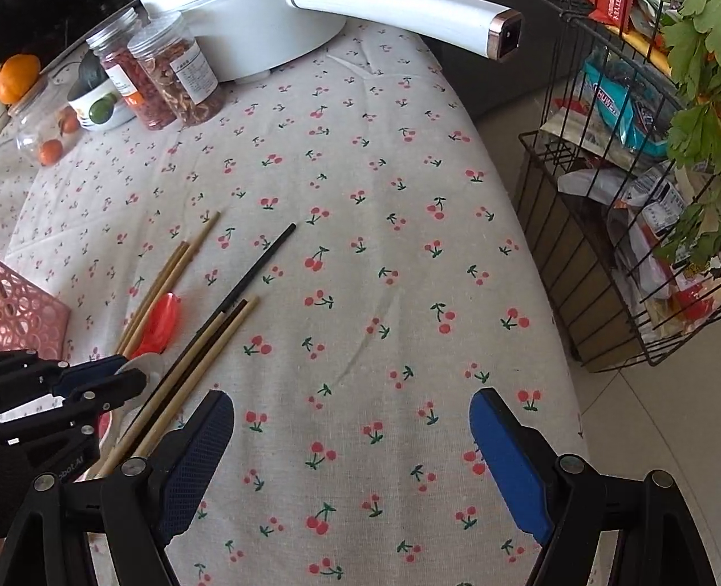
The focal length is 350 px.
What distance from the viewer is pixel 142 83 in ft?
0.868

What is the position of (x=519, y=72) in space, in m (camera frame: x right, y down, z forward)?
(0.341, -0.472, 0.588)

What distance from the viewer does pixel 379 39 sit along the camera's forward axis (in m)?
0.326

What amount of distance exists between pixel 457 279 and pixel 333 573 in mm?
178

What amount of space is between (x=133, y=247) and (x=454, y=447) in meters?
0.286

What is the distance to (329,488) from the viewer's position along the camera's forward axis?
162 millimetres

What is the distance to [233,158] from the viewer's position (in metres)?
0.275

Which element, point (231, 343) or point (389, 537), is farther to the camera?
point (231, 343)

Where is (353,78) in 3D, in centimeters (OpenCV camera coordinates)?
(-0.5, -21.0, 29.9)

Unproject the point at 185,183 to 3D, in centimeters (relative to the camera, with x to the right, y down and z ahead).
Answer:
(-15.4, -9.8, 27.4)

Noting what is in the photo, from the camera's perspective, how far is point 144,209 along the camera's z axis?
271 mm

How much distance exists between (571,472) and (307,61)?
411mm

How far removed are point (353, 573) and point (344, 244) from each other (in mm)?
194

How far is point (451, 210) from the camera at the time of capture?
222 mm

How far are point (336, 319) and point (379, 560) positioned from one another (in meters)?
0.137

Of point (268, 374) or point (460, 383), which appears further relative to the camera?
point (268, 374)

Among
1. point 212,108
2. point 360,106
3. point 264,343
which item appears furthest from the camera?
point 212,108

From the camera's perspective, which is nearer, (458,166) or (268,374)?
(268,374)

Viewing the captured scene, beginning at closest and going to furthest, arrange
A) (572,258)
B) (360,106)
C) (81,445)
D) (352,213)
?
1. (81,445)
2. (352,213)
3. (360,106)
4. (572,258)

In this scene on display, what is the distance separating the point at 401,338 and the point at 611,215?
0.261m

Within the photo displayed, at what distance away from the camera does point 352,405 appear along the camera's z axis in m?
0.180

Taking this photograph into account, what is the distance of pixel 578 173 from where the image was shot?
0.968 ft

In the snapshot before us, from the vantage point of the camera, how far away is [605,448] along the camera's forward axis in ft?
1.335
